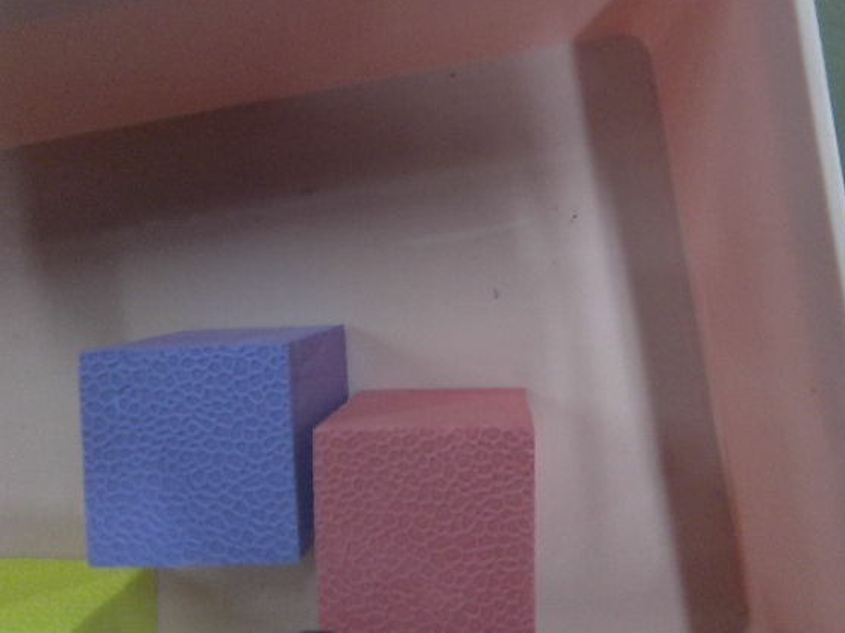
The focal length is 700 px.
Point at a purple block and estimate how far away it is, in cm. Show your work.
Position in the image: (201, 419)
Opposite edges: (84, 452), (311, 444)
Span in the image = √((311 - 84)² + (452 - 444)²) = 227 px
True span ≈ 6.2 cm
Depth = focal length · true span / span in the image = 700 · 6.2 / 227 = 19.1 cm
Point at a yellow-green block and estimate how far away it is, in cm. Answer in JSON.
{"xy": [52, 595], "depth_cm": 23.0}
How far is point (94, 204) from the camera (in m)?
0.259
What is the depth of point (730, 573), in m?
0.252
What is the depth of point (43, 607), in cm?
22.2
